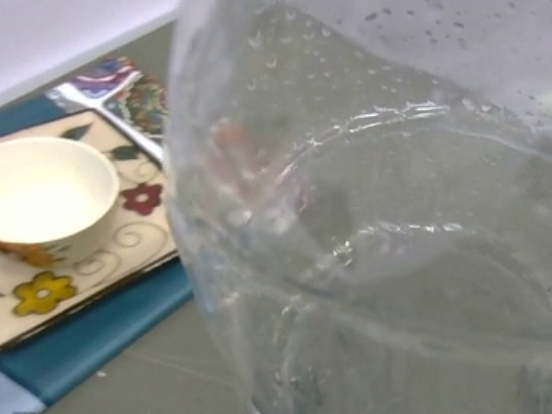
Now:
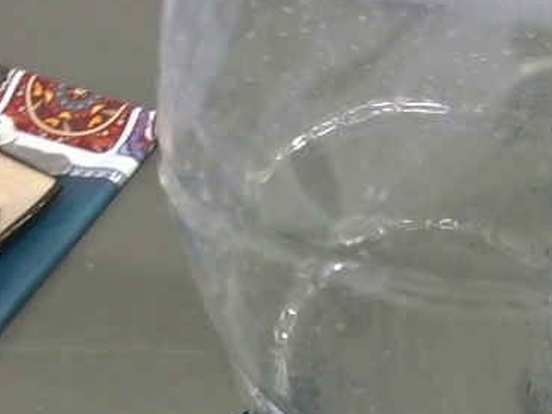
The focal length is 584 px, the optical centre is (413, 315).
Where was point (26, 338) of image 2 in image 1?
[154, 350]
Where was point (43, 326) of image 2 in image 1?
[171, 344]
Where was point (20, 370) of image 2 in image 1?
[142, 376]
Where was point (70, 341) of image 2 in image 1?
[188, 363]
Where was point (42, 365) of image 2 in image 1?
[161, 377]
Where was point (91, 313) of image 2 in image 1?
[211, 344]
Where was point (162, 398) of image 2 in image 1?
out of view
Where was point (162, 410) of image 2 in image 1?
out of view
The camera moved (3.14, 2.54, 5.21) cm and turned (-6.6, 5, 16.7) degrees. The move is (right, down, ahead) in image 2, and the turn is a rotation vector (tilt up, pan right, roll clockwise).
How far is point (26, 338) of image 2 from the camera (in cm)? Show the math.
Same point in image 1: (154, 350)
Lens distortion: too large to triangulate
Estimated depth ≈ 40.9 cm
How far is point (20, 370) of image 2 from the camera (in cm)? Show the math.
Same point in image 1: (142, 376)
Lens distortion: too large to triangulate
Estimated depth ≈ 39.7 cm
